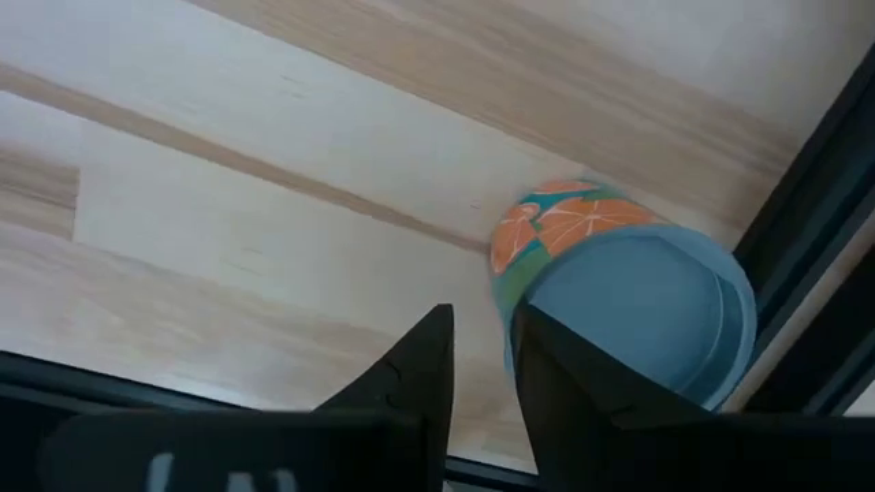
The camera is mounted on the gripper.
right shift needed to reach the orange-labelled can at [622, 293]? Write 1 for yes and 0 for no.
1
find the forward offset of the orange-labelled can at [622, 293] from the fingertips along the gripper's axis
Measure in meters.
~0.008 meters.
